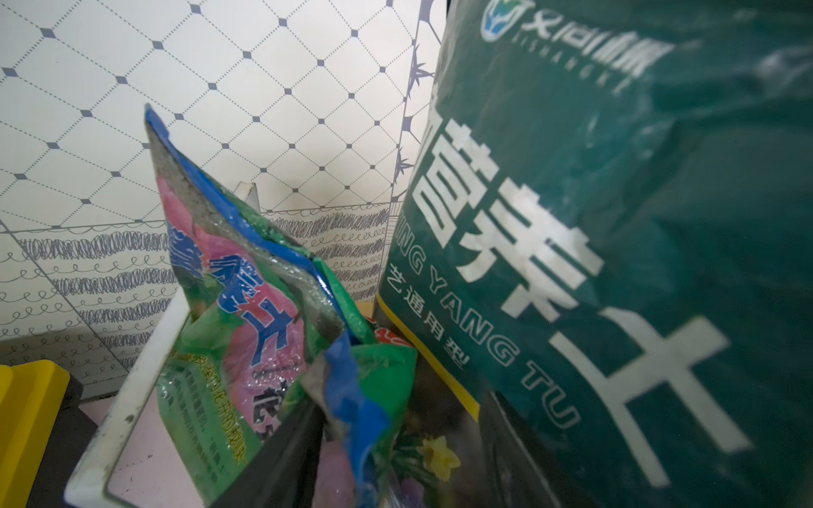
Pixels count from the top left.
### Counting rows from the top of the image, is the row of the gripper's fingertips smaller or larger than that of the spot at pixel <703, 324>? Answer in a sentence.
The row number is larger for the gripper's fingertips.

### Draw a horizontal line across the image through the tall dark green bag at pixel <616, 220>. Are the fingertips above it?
No.

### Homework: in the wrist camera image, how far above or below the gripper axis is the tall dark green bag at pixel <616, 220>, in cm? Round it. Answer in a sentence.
It's 6 cm up.

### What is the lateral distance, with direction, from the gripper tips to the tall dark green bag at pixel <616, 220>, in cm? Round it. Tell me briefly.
Something like 5 cm right.

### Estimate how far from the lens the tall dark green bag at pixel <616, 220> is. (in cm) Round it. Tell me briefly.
Looks like 6 cm.

